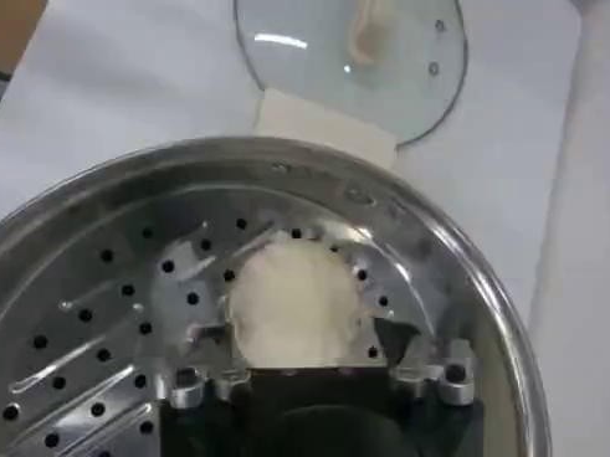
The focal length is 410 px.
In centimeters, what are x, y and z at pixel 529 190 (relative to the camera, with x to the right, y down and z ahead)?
(27.8, -4.7, 51.2)

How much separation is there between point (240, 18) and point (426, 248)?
33.4 centimetres

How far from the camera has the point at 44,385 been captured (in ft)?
0.66

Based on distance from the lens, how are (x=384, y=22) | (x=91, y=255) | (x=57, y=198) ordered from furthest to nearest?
1. (x=384, y=22)
2. (x=91, y=255)
3. (x=57, y=198)

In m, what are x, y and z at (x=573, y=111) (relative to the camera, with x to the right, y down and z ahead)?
(0.354, -0.155, 0.548)

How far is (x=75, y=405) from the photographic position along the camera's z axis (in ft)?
0.67

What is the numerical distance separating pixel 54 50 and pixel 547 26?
0.60m

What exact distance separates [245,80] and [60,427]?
338mm

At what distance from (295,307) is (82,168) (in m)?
0.26

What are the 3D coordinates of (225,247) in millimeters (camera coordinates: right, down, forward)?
(-47, 12, 239)

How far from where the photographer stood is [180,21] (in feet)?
1.32

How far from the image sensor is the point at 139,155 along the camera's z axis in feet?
0.52

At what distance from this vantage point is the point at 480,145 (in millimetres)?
496

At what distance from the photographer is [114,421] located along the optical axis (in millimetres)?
207

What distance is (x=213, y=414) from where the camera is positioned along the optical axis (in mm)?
118

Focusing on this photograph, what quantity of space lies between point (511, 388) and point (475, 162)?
0.33 meters

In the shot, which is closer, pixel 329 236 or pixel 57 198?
pixel 57 198

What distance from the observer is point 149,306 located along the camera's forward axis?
0.22 m

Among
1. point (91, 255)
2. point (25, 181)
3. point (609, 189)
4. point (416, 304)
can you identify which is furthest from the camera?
point (609, 189)

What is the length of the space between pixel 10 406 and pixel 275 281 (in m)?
0.15

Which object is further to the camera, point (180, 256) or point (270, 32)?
point (270, 32)

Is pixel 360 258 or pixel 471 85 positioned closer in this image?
pixel 360 258

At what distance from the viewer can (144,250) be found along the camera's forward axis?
22.5 centimetres
